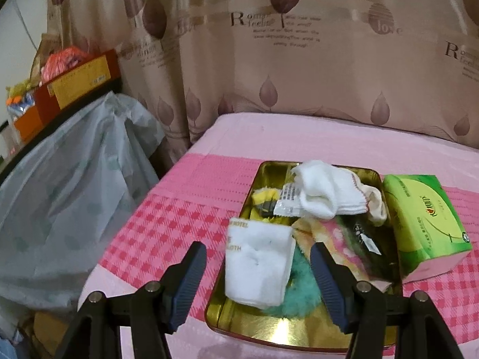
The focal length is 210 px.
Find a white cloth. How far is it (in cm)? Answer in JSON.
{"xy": [260, 249], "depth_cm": 18.1}
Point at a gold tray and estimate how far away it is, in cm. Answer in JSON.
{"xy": [315, 332], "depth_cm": 16.5}
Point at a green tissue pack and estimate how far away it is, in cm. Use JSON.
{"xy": [432, 238], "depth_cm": 15.5}
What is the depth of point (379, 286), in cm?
14.9
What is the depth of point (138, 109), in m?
0.670
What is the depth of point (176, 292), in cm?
7.1
